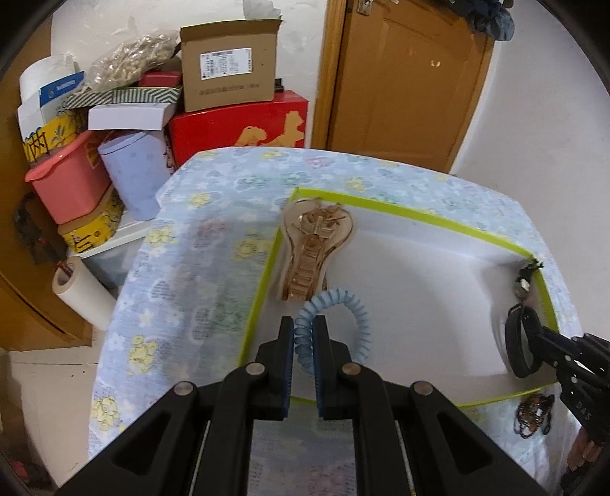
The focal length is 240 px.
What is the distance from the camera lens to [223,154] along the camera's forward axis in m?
0.28

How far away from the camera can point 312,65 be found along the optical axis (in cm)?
58.1

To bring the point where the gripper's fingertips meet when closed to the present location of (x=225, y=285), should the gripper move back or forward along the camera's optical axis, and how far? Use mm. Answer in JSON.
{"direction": "forward", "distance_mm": 31}

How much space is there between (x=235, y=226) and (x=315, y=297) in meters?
0.11

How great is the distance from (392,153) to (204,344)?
1.10 meters

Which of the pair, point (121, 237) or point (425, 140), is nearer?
point (121, 237)

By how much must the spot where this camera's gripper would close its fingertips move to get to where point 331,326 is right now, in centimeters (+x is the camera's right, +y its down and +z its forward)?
(2.0, 0.8, 1.8)

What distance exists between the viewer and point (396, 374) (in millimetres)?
129

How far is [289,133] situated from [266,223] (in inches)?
21.82

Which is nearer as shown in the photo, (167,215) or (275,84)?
(167,215)

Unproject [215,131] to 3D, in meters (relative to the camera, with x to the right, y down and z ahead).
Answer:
(-0.232, -0.351, 0.534)

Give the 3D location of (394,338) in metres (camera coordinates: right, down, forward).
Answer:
(0.063, 0.052, 0.144)

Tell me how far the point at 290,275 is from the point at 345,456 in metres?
0.11

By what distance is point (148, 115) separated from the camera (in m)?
0.36

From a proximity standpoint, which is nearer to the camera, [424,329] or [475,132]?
[424,329]

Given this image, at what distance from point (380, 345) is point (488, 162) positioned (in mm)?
1402

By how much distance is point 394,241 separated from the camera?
198mm

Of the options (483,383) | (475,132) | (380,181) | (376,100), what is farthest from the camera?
(475,132)

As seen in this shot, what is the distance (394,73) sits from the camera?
61.7 cm

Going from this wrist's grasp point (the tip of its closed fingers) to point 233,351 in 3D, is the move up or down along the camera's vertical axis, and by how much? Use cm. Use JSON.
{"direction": "down", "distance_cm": 2.1}

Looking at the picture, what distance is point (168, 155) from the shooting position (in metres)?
0.51

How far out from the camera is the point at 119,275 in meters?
0.63

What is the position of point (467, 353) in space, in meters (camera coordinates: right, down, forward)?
(0.128, 0.070, 0.137)

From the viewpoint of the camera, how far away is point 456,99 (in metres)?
0.74

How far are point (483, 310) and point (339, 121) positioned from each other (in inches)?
32.64

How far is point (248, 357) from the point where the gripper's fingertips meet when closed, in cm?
3.9

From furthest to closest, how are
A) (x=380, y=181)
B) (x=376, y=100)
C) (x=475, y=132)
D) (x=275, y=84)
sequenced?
1. (x=475, y=132)
2. (x=376, y=100)
3. (x=275, y=84)
4. (x=380, y=181)
